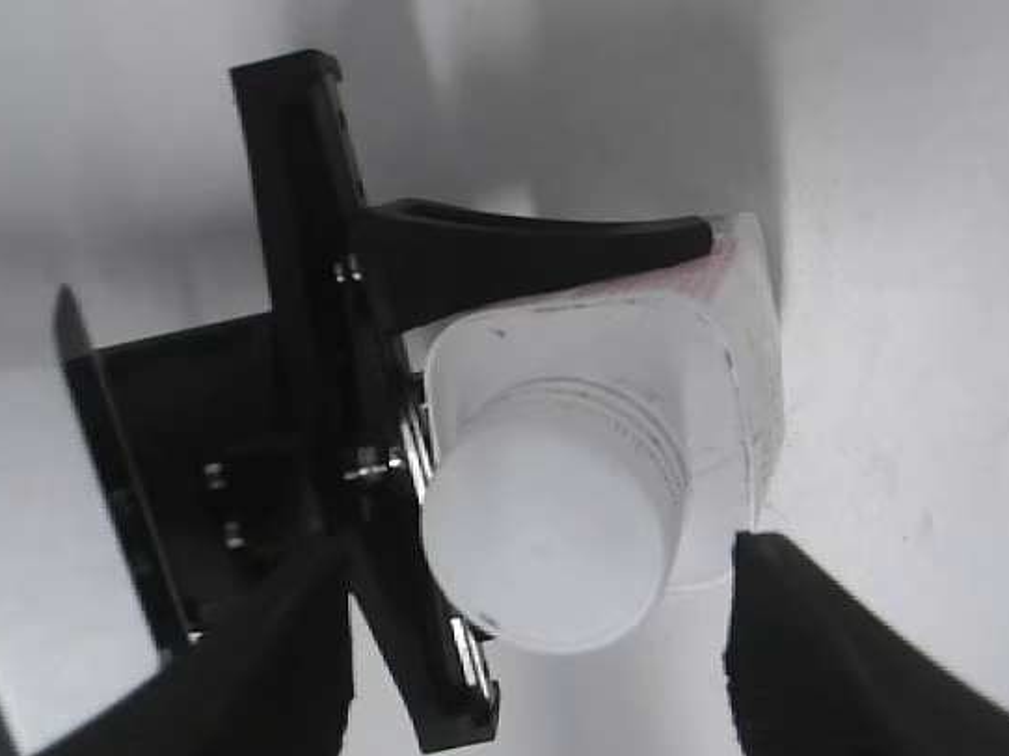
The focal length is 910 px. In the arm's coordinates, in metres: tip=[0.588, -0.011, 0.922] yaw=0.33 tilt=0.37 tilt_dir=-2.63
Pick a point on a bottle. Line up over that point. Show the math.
Bottle: pixel (702, 382)
Where the gripper would land: (589, 515)
Offset right in the picture ≈ 0.011 m
Offset up in the picture ≈ 0.009 m
Picture right, in the arm's axes = (cos(yaw), sin(yaw)) = (cos(0.33), sin(0.33)) = (0.946, 0.324)
Picture up, in the arm's axes = (-sin(yaw), cos(yaw)) = (-0.324, 0.946)
Move = offset right * picture right + offset up * picture up = 0.011 * (0.946, 0.324) + 0.009 * (-0.324, 0.946) = (0.007, 0.012) m
Target = tip + move = (0.588, -0.011) + (0.007, 0.012) = (0.595, 0.001) m
Length of the move = sqrt(0.007^2 + 0.012^2) = 0.014 m
Lined up before moving (within 0.02 m)? 0.014 < 0.02, so yes
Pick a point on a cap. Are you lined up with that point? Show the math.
Cap: pixel (542, 529)
Where the gripper would land: (589, 515)
Offset right in the picture ≈ -0.008 m
Offset up in the picture ≈ -0.004 m
Picture right, in the arm's axes = (cos(yaw), sin(yaw)) = (cos(0.33), sin(0.33)) = (0.946, 0.324)
Picture up, in the arm's axes = (-sin(yaw), cos(yaw)) = (-0.324, 0.946)
Move = offset right * picture right + offset up * picture up = -0.008 * (0.946, 0.324) + (-0.004) * (-0.324, 0.946) = (-0.006, -0.006) m
Target = tip + move = (0.588, -0.011) + (-0.006, -0.006) = (0.582, -0.017) m
Length of the move = sqrt((-0.006)^2 + (-0.006)^2) = 0.008 m
Lined up (within 0.02 m)? 0.008 < 0.02, so yes
